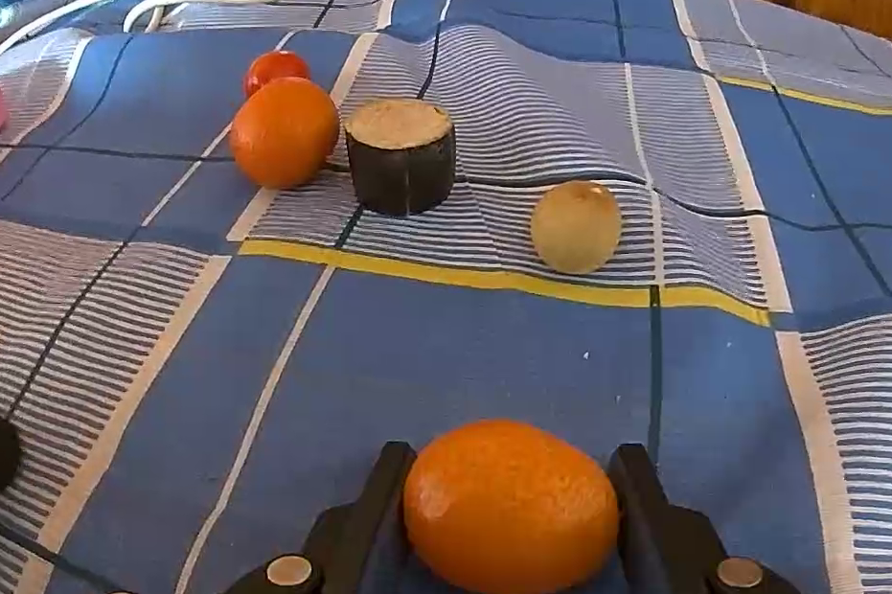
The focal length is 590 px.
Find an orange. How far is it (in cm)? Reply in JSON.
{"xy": [506, 510], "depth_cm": 9.2}
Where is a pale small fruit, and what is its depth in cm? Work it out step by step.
Position in the image: (575, 224)
Edges: (576, 181), (576, 274)
Size in pixels = 274 − 181 = 93 px
Physical size ≈ 2.6 cm
Depth = focal length × physical size / size in pixels = 590 × 2.6 / 93 = 16.5 cm
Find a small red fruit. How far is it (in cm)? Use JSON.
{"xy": [277, 64], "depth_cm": 21.2}
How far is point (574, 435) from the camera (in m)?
0.130
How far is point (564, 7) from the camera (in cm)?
30.3
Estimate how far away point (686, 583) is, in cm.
7.4
